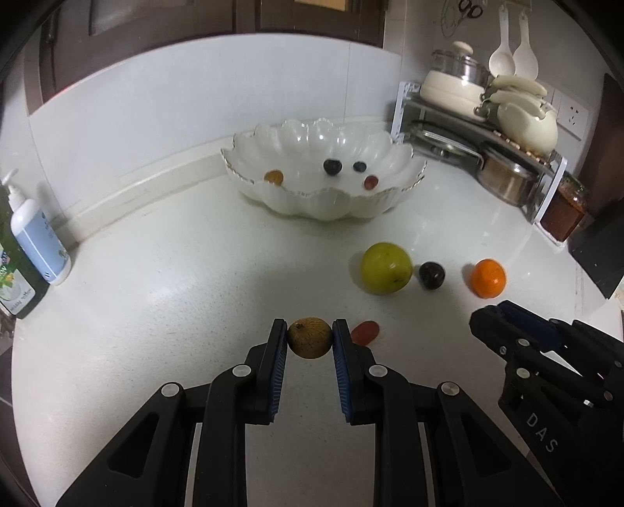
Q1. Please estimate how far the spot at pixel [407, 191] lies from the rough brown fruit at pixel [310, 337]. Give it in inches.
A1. 8.3 in

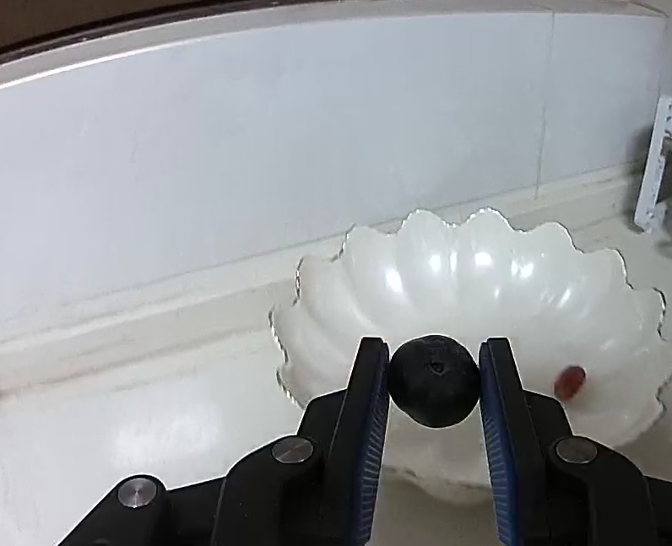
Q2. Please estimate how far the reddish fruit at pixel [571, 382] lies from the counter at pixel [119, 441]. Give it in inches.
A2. 13.4 in

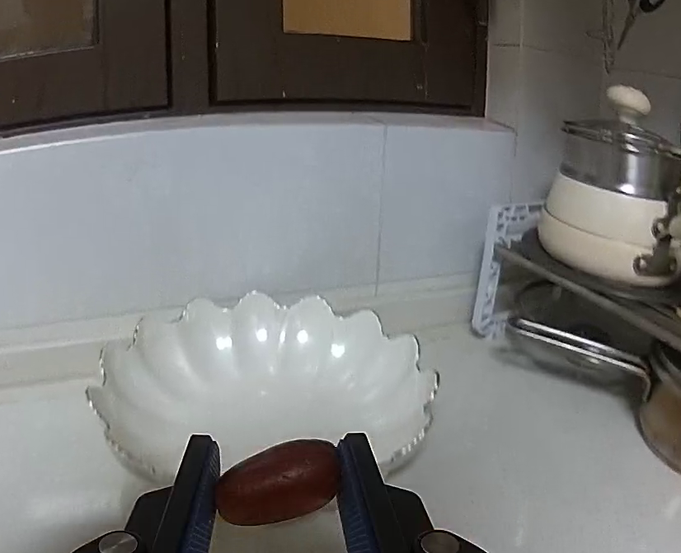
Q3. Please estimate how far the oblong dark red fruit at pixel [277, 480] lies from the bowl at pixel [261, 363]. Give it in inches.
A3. 16.0 in

